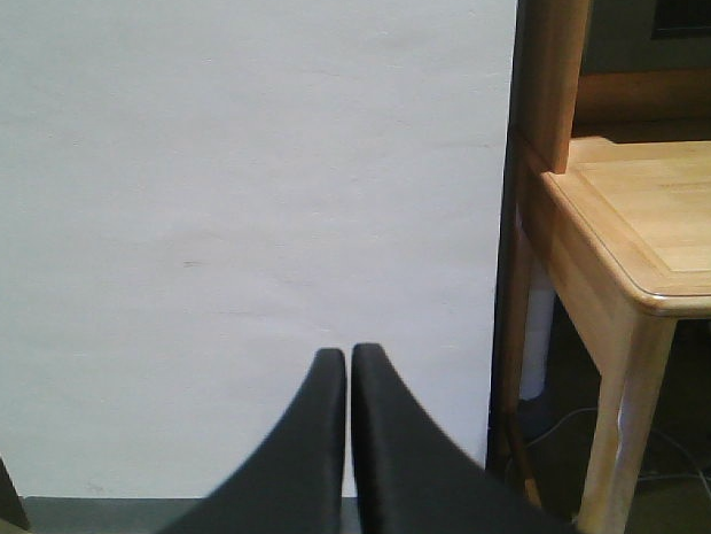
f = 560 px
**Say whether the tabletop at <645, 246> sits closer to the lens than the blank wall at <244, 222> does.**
Yes

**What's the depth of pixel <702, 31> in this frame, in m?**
0.729 m.

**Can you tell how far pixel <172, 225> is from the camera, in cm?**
It's about 80.1 cm away.

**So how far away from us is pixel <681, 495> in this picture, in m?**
Around 1.189 m.

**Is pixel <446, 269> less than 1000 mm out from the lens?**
Yes

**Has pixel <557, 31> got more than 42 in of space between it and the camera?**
No

